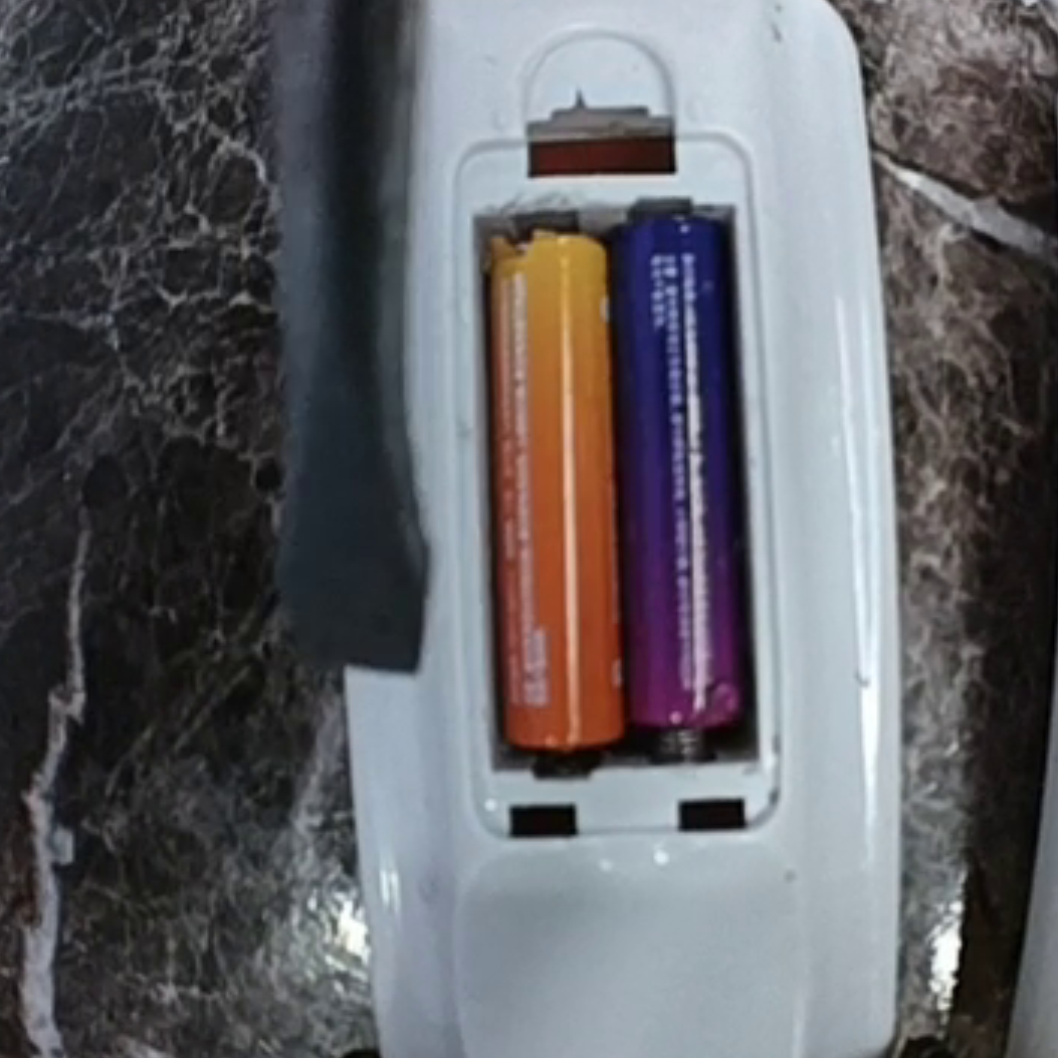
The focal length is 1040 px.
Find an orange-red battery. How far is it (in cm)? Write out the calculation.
Position in the image: (559, 583)
Edges: (546, 233), (563, 751)
Apparent span = sqrt((563 - 546)^2 + (751 - 233)^2) = 518 px
Real span: about 4.2 cm
Distance = focal length * real span / apparent span = 1040 * 4.2 / 518 = 8.4 cm
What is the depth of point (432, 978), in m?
0.080
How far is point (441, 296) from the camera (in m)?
0.082
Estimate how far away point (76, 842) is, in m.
0.105
